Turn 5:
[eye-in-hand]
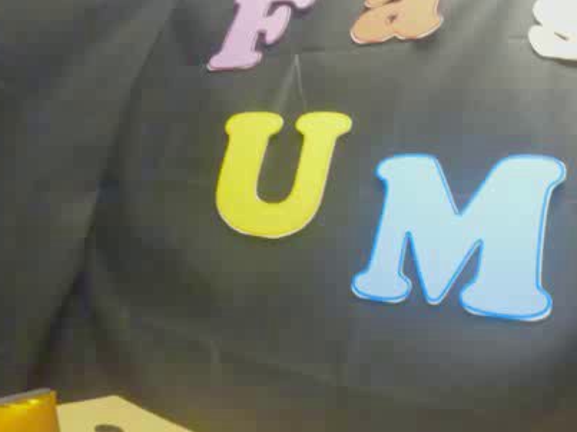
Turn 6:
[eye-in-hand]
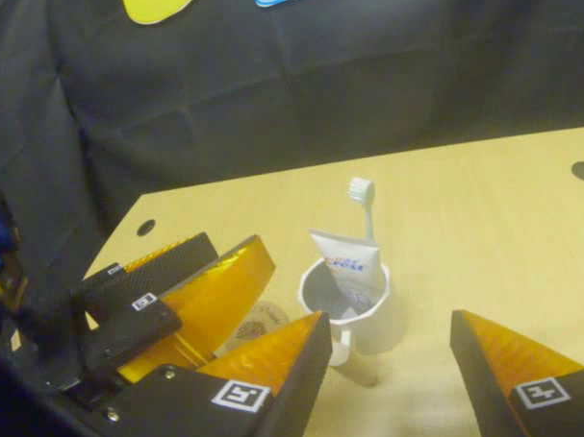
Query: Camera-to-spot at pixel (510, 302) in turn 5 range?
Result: 0.623 metres.
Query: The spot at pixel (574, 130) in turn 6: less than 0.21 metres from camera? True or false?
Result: False.
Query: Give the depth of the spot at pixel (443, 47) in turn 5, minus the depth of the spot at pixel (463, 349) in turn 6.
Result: 0.659 metres.
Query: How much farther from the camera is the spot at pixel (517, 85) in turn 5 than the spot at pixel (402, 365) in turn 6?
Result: 0.440 metres.
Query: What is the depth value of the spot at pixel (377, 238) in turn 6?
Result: 0.391 metres.
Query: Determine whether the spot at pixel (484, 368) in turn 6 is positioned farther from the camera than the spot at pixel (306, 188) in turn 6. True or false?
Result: False.
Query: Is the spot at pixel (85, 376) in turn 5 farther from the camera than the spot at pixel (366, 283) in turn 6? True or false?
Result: True.
